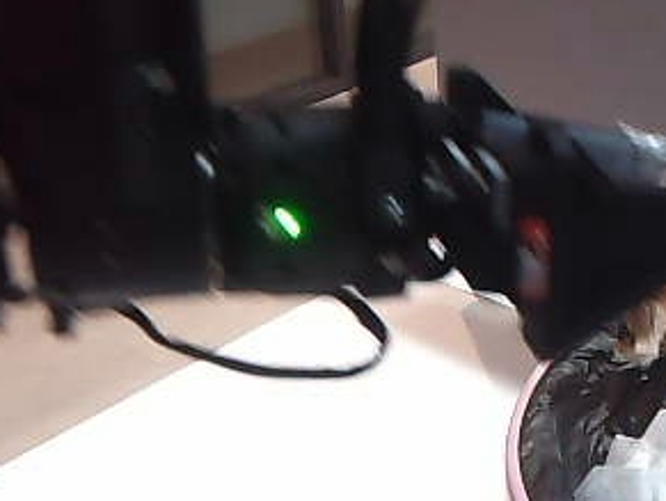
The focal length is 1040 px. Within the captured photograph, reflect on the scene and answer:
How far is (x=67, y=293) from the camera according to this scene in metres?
0.292

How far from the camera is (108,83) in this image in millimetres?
268

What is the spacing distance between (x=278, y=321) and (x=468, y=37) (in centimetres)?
33.4

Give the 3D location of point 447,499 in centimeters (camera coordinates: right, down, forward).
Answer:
(8.3, 18.4, 75.6)

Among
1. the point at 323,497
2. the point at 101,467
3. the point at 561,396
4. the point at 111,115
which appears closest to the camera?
the point at 111,115

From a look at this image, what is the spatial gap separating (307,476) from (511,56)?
370mm

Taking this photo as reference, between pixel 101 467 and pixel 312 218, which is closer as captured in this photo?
pixel 312 218

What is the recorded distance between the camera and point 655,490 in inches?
15.54

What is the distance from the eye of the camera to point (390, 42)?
0.926 ft

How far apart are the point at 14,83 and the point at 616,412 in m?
0.288

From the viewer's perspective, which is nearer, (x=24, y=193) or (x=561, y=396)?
(x=24, y=193)

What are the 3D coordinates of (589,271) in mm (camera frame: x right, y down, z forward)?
(67, 5, 269)

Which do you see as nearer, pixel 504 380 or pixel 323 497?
pixel 323 497

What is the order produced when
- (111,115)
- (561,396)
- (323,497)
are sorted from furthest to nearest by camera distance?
(323,497), (561,396), (111,115)

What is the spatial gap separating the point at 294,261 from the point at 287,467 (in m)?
0.549

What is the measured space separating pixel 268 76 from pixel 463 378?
2.944 meters

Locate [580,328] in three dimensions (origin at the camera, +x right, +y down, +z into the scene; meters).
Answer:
(0.065, 0.021, 0.270)

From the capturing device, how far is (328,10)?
3.844m

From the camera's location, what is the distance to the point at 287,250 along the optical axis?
289mm

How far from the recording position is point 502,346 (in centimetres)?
93.0

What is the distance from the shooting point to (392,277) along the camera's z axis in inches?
11.66

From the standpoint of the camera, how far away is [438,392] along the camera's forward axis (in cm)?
88.0
